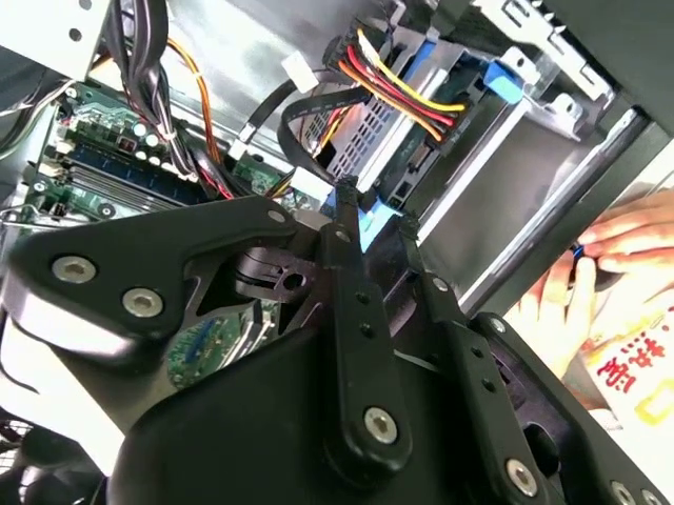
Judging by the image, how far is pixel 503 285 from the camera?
215mm

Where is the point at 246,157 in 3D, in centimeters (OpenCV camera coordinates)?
(-6.7, -7.1, 31.7)

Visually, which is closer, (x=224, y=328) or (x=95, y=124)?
(x=95, y=124)

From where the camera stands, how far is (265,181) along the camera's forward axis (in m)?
0.327

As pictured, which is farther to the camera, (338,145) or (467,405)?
(338,145)

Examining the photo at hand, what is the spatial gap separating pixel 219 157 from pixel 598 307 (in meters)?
0.672

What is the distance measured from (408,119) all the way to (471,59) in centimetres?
3.8

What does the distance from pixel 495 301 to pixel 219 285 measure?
0.164 metres

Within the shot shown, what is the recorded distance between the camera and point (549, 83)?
17.7 centimetres

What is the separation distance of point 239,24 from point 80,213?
0.577ft

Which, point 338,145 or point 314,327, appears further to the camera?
point 338,145

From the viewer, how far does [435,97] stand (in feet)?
0.597

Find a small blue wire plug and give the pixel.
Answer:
[365, 219]

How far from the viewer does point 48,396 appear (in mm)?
67

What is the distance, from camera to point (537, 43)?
0.505 ft

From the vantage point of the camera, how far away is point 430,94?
7.01 inches

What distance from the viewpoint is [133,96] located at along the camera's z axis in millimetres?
211

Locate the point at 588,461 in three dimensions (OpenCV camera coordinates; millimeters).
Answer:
(50, 42, 82)
